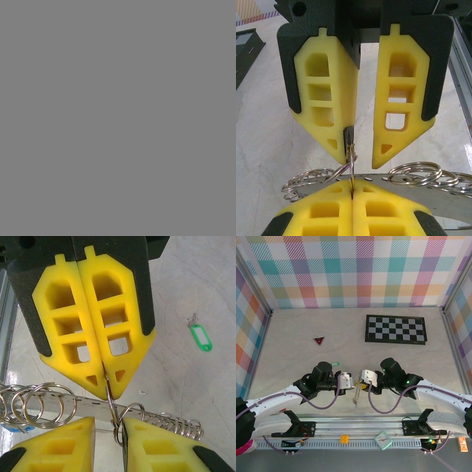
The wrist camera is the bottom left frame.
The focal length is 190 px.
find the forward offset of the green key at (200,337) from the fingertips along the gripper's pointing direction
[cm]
20.5 centimetres
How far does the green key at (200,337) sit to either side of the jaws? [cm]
right: 14.1 centimetres
